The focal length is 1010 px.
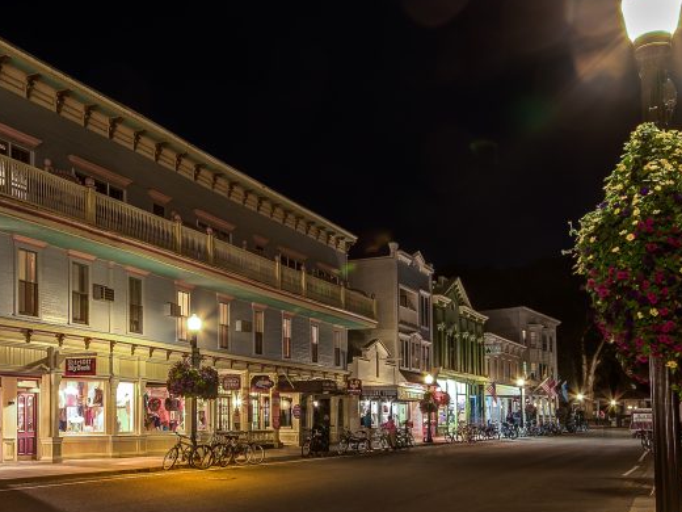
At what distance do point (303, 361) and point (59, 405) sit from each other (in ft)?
64.3

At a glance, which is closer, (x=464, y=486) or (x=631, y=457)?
(x=464, y=486)

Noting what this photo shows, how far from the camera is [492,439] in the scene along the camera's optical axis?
62.9 m

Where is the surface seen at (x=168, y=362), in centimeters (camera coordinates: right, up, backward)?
(-585, -363, -3403)

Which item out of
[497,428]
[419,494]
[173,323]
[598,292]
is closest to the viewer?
[598,292]

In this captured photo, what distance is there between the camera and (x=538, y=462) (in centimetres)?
3213

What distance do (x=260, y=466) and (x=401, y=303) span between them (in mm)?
29706

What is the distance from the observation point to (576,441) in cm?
5612

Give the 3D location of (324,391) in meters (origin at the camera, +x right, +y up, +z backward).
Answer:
(-0.70, -5.62, -42.04)

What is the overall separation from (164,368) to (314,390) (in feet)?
29.9

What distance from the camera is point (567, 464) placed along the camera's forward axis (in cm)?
3125

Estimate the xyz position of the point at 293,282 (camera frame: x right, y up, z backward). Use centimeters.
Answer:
(-207, -115, -4343)

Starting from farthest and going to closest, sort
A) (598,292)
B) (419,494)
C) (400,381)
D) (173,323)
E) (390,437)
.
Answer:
(400,381)
(390,437)
(173,323)
(419,494)
(598,292)

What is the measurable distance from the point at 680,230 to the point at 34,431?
2318 centimetres

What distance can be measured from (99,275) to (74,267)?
1.24 metres

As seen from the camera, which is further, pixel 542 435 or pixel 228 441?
pixel 542 435

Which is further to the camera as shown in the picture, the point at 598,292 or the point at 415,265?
the point at 415,265

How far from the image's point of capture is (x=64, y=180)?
27.2m

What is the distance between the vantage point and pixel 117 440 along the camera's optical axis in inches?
1194

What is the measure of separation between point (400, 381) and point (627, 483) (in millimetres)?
32842

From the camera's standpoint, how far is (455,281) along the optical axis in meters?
68.2

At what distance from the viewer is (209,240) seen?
117ft

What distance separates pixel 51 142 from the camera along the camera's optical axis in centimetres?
2887
